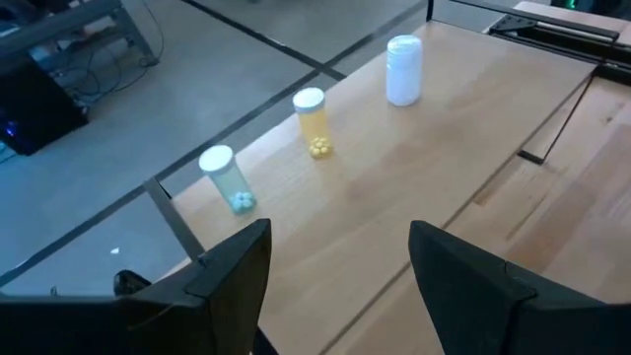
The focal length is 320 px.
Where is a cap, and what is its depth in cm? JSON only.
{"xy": [310, 97], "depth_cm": 26.2}
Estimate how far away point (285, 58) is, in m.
2.337
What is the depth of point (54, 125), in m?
2.177
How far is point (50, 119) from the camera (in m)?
2.142
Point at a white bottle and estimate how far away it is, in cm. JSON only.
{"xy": [404, 62], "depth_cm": 29.5}
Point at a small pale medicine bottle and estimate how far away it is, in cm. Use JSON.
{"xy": [218, 162], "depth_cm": 23.4}
